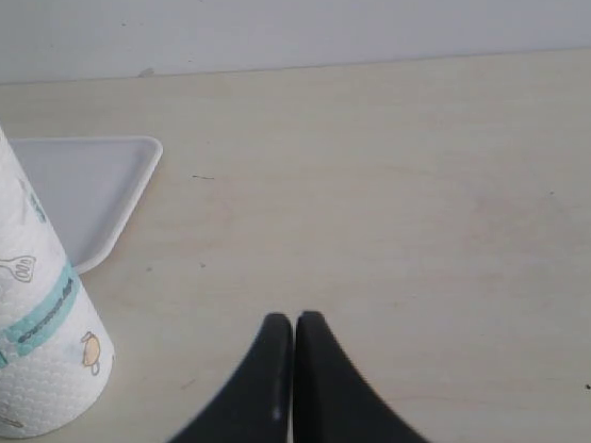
Prompt: am i right that point (114, 215) is further from camera than the roll at (17, 297)
Yes or no?
Response: Yes

Prompt: Identify the one closer to the camera: point (18, 193) or point (37, 423).
Response: Point (18, 193)

Prompt: How far is point (114, 215) to the roll at (17, 297) in cm? No need to be exact.
Response: 19 cm

Prompt: Distance, point (568, 214) to point (37, 423) in cm? No need to be exact.
Response: 36 cm

Prompt: What is the depth value of point (307, 339) in cm? No need to be exact.
Response: 10 cm

Prompt: Estimate the distance between the camera and point (368, 12). Use cm. No need to be exact.
Response: 60 cm

